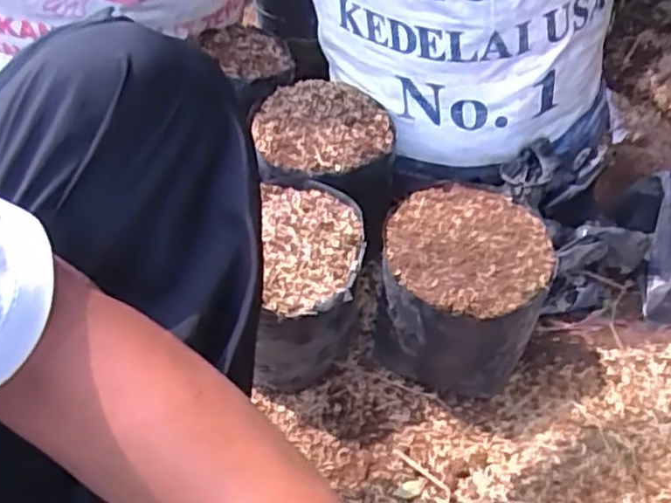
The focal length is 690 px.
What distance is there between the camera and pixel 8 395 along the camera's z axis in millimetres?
323

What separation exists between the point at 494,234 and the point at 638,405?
22.0 cm

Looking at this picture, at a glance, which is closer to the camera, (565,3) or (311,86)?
(565,3)

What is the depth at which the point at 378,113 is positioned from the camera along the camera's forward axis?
31.17 inches

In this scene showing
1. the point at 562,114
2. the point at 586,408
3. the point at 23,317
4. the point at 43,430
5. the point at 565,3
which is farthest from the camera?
the point at 562,114

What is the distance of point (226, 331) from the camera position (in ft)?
1.37

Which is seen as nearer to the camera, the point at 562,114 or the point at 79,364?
the point at 79,364

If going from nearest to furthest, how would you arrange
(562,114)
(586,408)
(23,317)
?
(23,317)
(586,408)
(562,114)

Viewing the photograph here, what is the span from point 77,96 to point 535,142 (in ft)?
1.87

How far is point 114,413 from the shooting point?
0.32 metres

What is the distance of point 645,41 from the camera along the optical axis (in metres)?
1.09

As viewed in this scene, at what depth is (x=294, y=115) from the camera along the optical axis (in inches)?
31.52

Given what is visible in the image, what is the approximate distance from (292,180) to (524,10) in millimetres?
307

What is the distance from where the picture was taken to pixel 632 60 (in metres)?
1.10

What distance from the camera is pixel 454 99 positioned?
0.78m

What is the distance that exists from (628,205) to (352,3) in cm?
40.3

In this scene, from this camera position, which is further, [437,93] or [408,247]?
[437,93]

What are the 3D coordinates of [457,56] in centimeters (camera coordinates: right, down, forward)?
(13.4, -21.5, 75.2)

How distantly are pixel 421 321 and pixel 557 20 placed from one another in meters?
0.37

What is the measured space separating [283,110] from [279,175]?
103 millimetres

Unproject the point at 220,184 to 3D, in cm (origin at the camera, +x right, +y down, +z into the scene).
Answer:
(-6.7, -3.9, 40.6)

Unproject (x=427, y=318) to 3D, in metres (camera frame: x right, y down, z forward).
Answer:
(0.086, 0.062, 0.637)

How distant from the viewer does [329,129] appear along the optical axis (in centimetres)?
77.8
